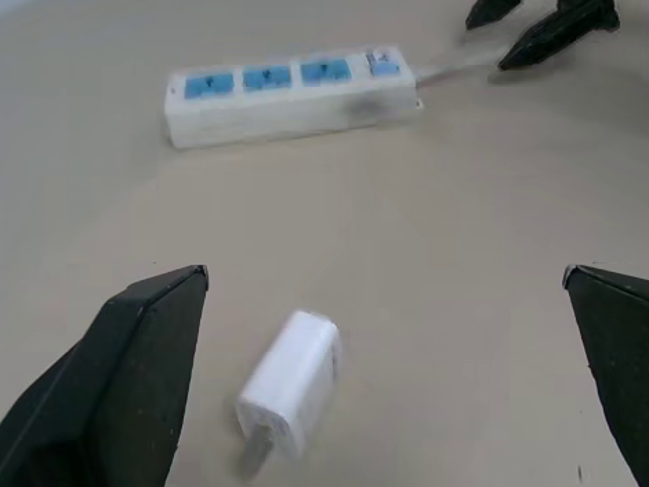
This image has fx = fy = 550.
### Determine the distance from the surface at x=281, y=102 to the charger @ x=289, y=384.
Around 22.1 cm, point to point.

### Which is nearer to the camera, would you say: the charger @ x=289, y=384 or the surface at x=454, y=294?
The charger @ x=289, y=384, by the look of it.

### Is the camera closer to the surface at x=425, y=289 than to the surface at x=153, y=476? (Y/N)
N

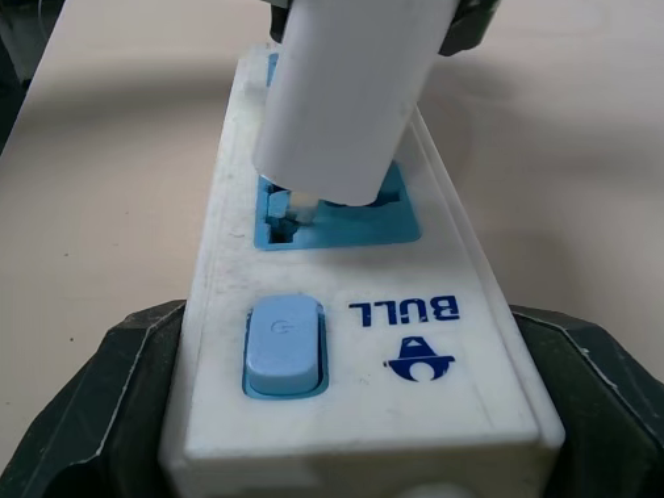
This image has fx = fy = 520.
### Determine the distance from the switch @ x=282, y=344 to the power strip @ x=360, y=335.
Around 1.3 cm, point to point.

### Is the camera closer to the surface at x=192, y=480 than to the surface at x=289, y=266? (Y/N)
Y

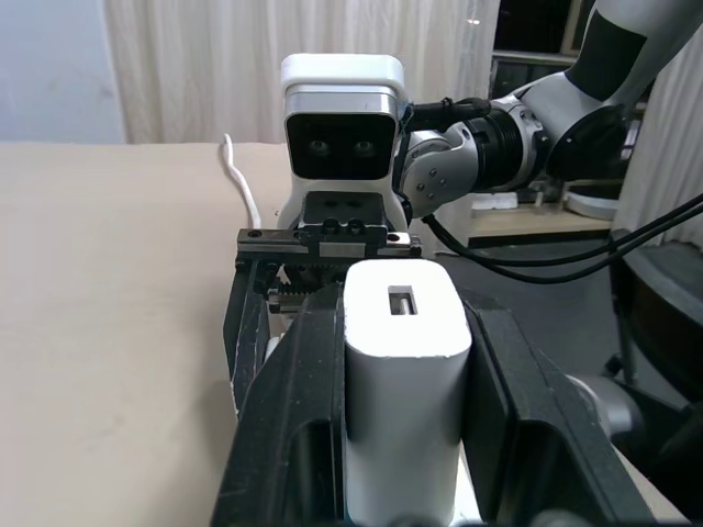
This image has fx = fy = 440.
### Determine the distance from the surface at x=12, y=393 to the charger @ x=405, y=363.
Around 19.0 cm, point to point.

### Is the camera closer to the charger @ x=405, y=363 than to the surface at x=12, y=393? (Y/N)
Y

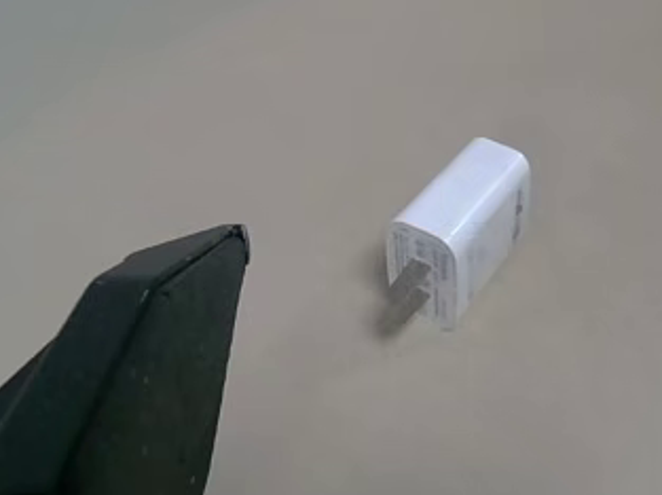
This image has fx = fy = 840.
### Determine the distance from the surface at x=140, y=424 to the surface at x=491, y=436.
Around 16.5 cm, point to point.

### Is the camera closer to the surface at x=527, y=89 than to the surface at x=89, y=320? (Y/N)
N

